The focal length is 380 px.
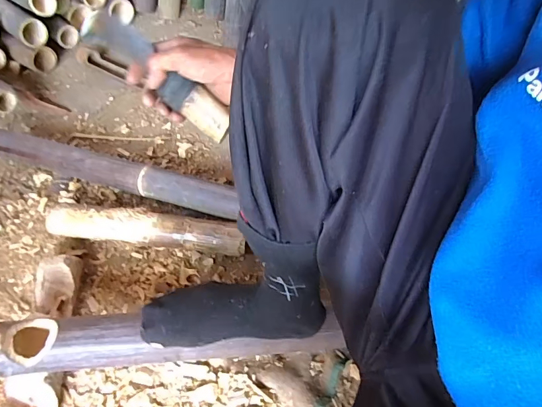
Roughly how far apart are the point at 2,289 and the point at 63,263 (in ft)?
0.429

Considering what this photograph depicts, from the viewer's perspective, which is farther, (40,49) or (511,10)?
(40,49)

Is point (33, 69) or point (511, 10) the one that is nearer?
point (511, 10)

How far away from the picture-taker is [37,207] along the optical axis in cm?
74.0

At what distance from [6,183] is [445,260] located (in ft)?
2.729

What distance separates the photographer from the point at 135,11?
42.12 inches

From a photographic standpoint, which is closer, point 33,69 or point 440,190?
point 440,190

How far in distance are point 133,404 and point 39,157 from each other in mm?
502

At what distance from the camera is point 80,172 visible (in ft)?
2.445

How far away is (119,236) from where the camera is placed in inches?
26.35

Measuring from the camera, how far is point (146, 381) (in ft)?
1.898

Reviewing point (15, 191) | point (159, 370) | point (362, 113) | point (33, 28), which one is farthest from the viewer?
point (33, 28)

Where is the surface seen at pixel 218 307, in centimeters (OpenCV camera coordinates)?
(-6.8, 13.4, 49.5)

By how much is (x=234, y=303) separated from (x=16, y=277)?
43.3 cm

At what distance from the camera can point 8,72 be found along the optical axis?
3.077 ft

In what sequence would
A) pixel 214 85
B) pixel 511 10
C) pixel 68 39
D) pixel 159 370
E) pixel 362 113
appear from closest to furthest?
pixel 362 113
pixel 511 10
pixel 214 85
pixel 159 370
pixel 68 39

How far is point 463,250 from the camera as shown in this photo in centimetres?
27.4

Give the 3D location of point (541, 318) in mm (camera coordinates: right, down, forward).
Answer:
(150, 63, 214)

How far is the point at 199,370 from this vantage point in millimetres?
585

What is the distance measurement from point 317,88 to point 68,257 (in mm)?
577

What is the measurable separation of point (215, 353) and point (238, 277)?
15.7cm

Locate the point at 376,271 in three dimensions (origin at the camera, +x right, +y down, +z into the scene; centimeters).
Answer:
(8.9, 5.7, 32.7)

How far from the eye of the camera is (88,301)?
64.6 centimetres
